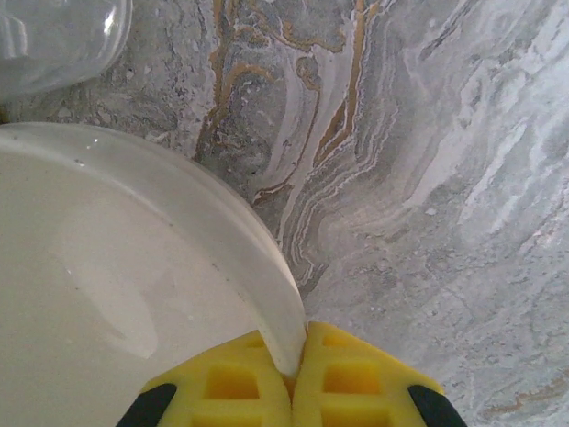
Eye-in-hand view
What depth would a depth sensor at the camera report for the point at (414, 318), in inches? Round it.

roughly 5 inches

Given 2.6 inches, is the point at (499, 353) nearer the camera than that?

no

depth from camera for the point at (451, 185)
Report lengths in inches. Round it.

roughly 4 inches

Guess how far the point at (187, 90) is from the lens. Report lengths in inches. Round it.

roughly 5 inches

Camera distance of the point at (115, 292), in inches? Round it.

roughly 5 inches

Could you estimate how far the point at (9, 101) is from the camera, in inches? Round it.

roughly 5 inches

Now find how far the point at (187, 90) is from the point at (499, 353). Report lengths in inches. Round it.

roughly 5 inches

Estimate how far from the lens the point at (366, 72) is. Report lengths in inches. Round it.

roughly 4 inches

